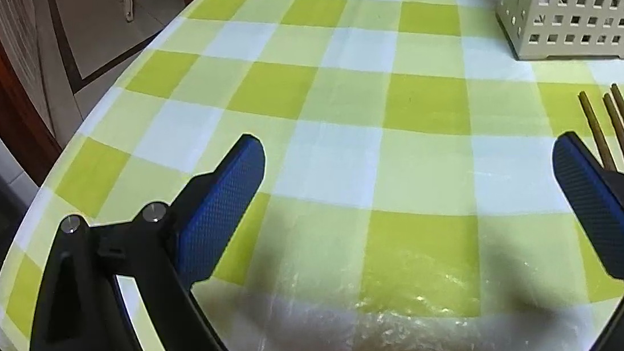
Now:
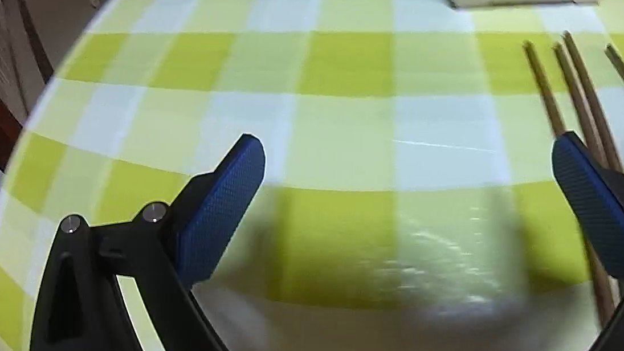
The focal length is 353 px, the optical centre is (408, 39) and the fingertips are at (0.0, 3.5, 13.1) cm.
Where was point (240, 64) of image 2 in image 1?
[320, 96]
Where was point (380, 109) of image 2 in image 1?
[456, 146]
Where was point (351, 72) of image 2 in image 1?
[429, 111]
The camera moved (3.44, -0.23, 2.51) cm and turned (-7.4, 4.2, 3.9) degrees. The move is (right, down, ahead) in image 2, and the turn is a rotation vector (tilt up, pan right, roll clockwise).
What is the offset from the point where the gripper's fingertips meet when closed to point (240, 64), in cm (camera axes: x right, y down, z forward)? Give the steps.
Match in image 1: (320, 96)
Lens distortion: too large to triangulate
Estimated depth ≈ 21.5 cm
Right of the camera ≈ -11.2 cm
Down from the camera ≈ 1.6 cm
From the fingertips = (right, down, depth) - fingertips = (-11.2, 1.6, 21.5) - (0.0, 3.5, 13.1) = (-11.2, -1.9, 8.4) cm
Is that point where the fingertips would close? no
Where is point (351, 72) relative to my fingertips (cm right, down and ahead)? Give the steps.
Match in image 1: (429, 111)
Lens distortion: small
Corrected for the turn = (429, 111) rotated by (7.4, -4.2, -3.9) degrees = (406, 64)
Parallax in x = 406 - 351 = 55 px
Pixels from centre = 406 - 408 = -2 px
Depth = (focal length × move right - pixels from centre × move ahead) / parallax = (353 × 3.44 - (-2) × 2.51) / 55 = (1214.32 - (-5.02)) / 55 = 1219.34 / 55 = 22.2 cm
Right of the camera = (x - centre x) × depth / focal length = (351 - 408) × 22.2 / 353 = -3.6 cm
Down from the camera = (y - centre y) × depth / focal length = (72 - 39) × 22.2 / 353 = 2.1 cm
From the fingertips = (right, down, depth) - fingertips = (-3.6, 2.1, 22.2) - (0.0, 3.5, 13.1) = (-3.6, -1.4, 9.1) cm
Is that point where the fingertips would close? no
